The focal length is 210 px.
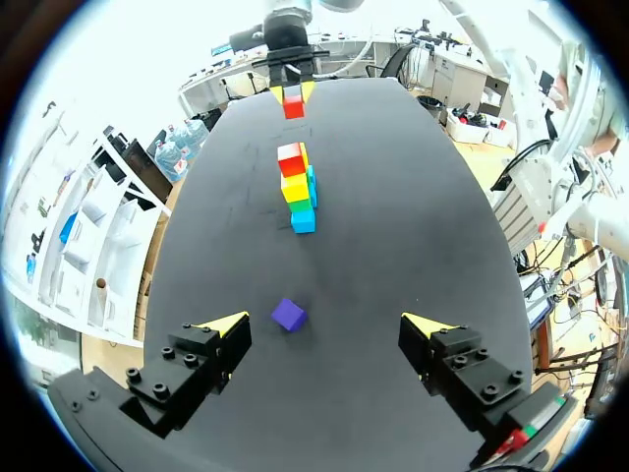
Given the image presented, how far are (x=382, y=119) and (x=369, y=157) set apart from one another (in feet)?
0.57

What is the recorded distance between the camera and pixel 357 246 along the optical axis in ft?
0.98

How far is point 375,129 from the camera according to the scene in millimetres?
434

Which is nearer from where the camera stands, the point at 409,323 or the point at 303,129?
the point at 409,323

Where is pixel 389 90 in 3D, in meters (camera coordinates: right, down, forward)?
(0.225, -0.514, 0.549)

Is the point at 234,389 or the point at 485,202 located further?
the point at 485,202

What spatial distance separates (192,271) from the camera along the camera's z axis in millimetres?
313

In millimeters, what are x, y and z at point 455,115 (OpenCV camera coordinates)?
(1235, -1174, 1388)

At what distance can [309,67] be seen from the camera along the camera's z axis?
0.26 metres

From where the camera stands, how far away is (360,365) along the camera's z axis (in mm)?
220

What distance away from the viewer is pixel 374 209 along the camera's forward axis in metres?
0.32

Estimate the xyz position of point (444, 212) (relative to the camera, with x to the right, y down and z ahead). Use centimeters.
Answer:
(20.3, -4.7, 30.5)

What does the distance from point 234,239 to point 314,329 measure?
202mm

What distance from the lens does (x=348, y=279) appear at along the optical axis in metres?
0.28

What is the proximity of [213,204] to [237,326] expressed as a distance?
14.50 inches

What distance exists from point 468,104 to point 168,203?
3040 millimetres

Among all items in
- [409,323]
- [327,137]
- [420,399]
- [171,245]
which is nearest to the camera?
[409,323]

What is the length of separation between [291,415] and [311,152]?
0.47m

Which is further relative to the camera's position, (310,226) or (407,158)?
(407,158)

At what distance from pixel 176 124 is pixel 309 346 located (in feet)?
8.32

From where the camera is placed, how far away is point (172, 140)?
154.3 cm

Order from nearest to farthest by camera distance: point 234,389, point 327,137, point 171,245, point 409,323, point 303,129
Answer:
1. point 409,323
2. point 234,389
3. point 171,245
4. point 327,137
5. point 303,129

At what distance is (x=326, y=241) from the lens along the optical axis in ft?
1.01
